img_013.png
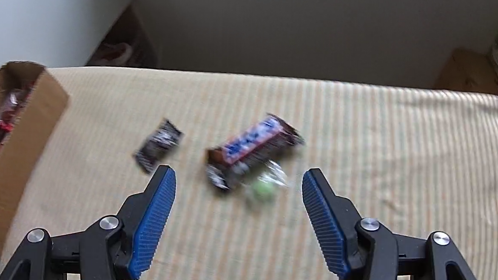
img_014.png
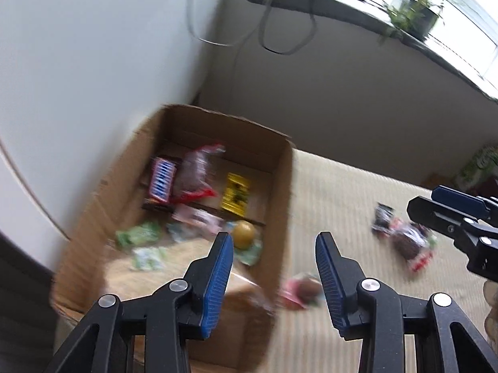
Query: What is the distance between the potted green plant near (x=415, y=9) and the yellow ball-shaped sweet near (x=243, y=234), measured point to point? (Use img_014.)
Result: About 26.8 inches
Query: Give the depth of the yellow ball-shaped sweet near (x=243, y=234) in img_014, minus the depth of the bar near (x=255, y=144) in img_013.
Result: 1.4 inches
